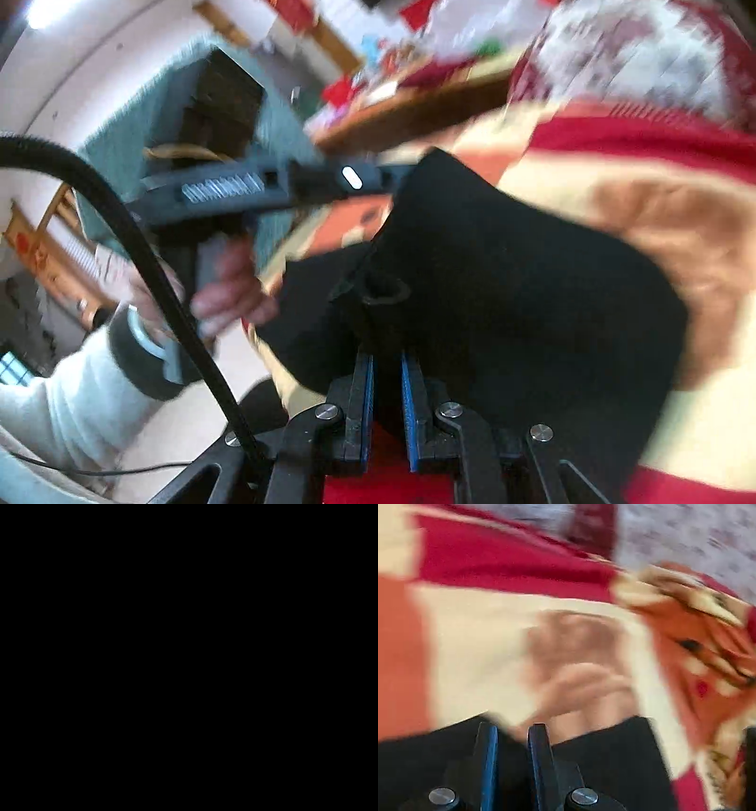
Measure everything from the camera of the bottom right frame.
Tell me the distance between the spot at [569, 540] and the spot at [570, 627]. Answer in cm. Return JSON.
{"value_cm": 25.8}
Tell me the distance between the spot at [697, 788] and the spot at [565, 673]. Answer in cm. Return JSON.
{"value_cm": 23.0}
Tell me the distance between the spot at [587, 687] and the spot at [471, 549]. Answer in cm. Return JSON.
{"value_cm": 17.1}
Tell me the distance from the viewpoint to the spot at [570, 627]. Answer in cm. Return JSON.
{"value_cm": 32.2}
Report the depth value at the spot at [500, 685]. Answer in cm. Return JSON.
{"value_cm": 24.5}
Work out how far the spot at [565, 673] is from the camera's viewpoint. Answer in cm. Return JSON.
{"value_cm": 29.9}
